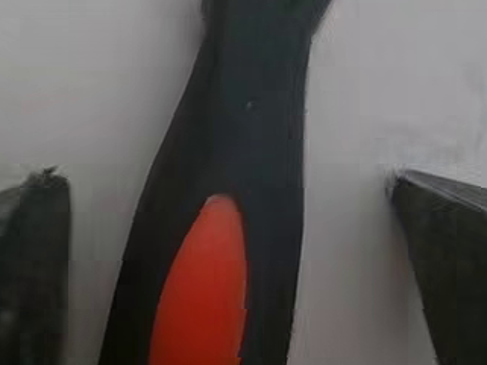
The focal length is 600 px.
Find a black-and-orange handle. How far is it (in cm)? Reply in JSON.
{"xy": [211, 352], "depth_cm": 7.3}
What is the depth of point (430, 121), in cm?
10.5
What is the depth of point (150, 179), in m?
0.089
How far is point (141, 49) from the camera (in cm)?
11.0
